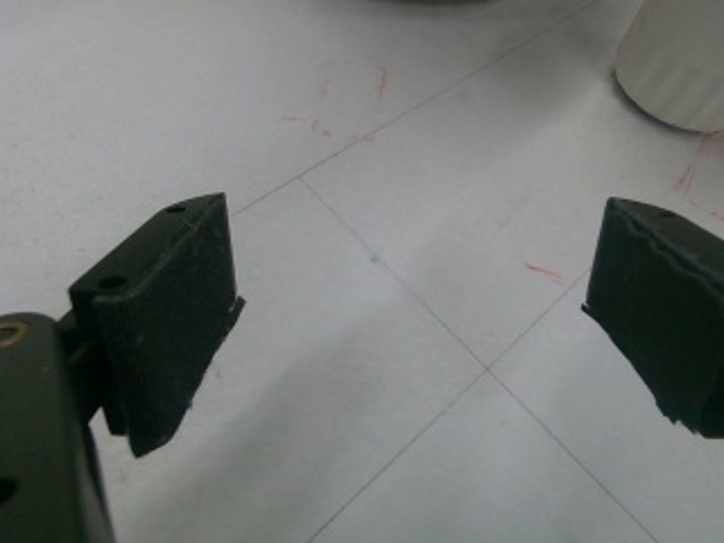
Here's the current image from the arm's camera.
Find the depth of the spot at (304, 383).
~5.5 in

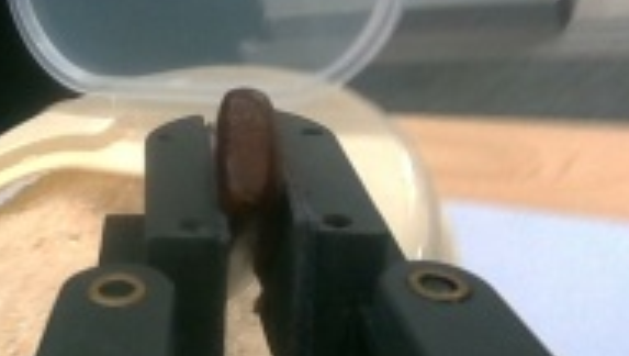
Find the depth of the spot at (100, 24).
~9.8 in

